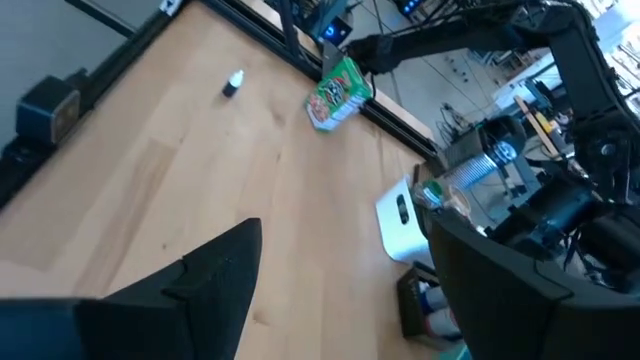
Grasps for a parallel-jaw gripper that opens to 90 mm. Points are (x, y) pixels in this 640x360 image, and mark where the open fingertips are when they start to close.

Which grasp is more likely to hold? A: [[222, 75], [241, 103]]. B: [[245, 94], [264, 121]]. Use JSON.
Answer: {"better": "A", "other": "misses"}

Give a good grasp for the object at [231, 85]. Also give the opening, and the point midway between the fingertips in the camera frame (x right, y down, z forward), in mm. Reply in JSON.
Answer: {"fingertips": [[225, 80], [236, 98]], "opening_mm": 36, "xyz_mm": [-139, -140, 517]}

